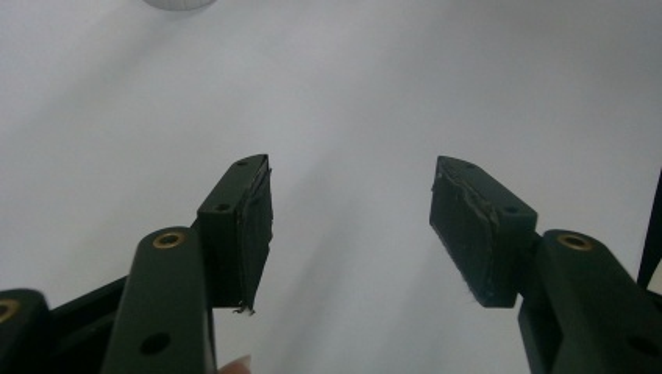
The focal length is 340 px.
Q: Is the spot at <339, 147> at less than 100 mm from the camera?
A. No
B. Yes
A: A.
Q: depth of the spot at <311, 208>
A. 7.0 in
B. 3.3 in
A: A.
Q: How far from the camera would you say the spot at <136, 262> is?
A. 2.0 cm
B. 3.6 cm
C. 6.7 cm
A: C.
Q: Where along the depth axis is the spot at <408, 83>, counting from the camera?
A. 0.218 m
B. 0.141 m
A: A.
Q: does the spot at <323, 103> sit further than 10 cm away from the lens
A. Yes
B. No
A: A.
